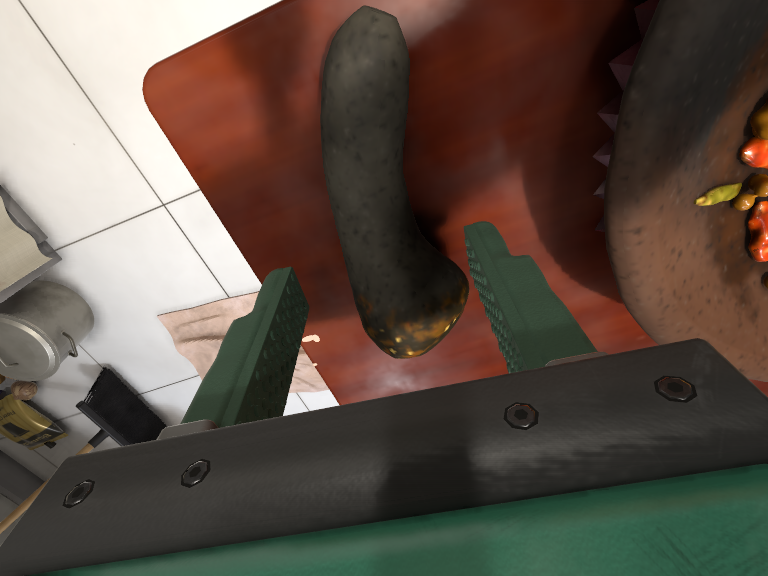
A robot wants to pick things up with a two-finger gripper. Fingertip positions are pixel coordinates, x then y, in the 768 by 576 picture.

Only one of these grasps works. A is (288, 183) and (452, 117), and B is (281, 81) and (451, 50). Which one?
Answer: A

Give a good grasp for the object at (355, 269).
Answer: [[311, 213], [434, 174]]

